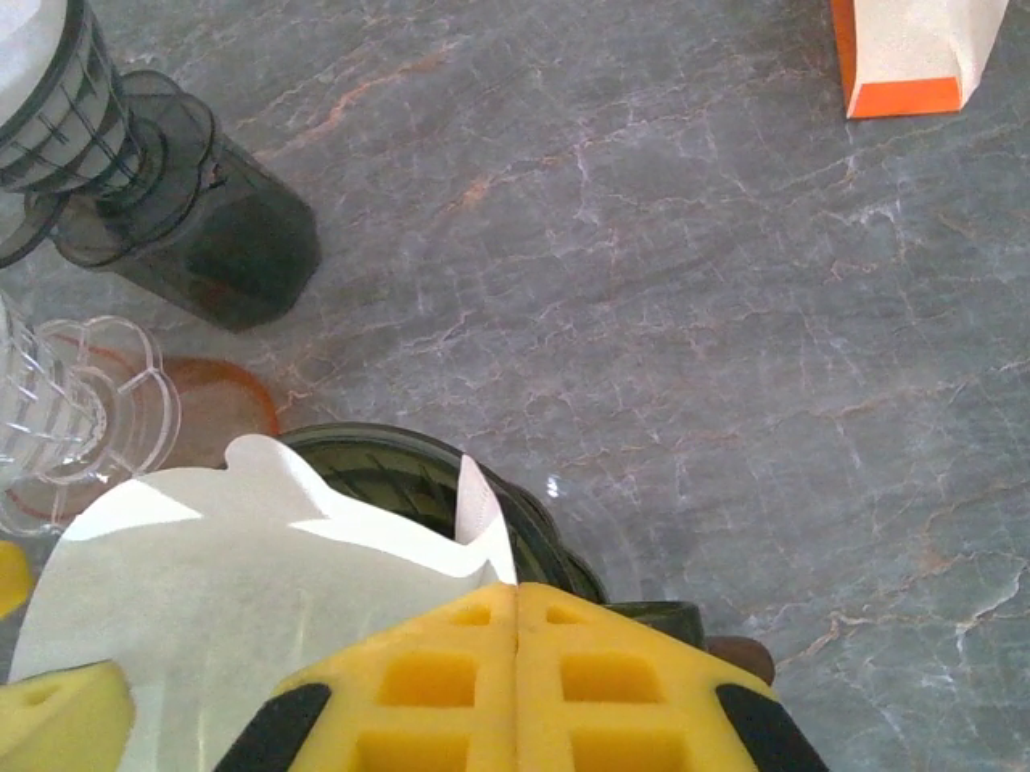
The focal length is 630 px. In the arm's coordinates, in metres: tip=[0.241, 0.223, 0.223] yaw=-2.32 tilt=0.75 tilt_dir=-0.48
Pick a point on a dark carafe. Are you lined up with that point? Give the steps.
Dark carafe: pixel (211, 242)
Spot straight below the gripper: (632, 570)
Offset right in the image ≈ -0.181 m
Offset up in the image ≈ 0.149 m
Image right, in the arm's axes = (cos(yaw), sin(yaw)) = (cos(-2.32), sin(-2.32)) = (-0.681, -0.732)
Image up, in the arm's axes = (-sin(yaw), cos(yaw)) = (0.732, -0.681)
Move = offset right × image right + offset up × image up = -0.181 × (-0.681, -0.732) + 0.149 × (0.732, -0.681) = (0.232, 0.031) m
New position = tip + move = (0.241, 0.223) + (0.232, 0.031) = (0.473, 0.254) m
Length of the move = √(0.232² + 0.031²) = 0.234 m
Lined up (within 0.02 m)? 0.234 ≥ 0.02, so no
